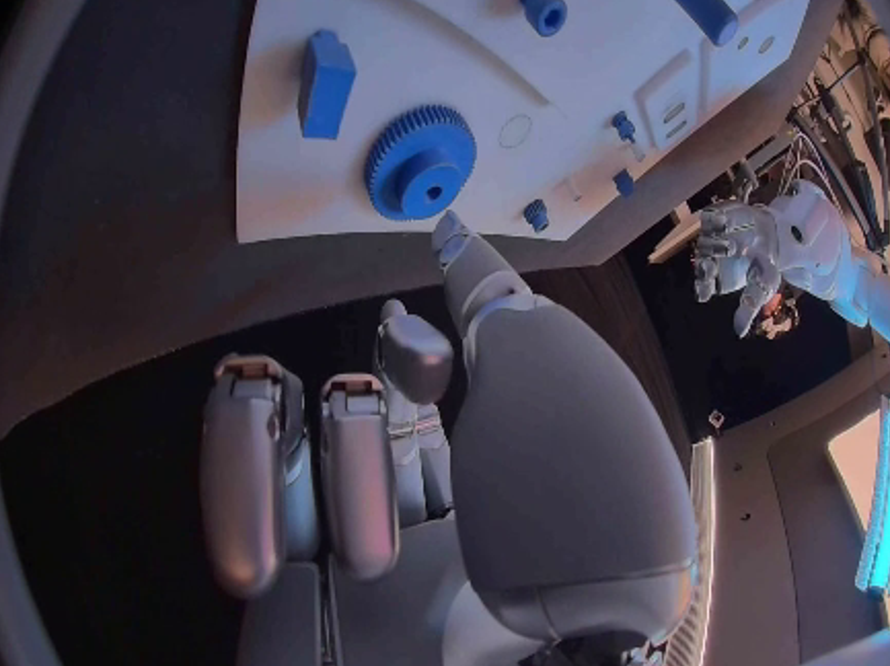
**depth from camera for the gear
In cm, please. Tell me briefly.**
11.7 cm from the camera.

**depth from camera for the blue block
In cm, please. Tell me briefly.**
5.7 cm from the camera.

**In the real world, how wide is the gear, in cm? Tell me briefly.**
roughly 5.7 cm

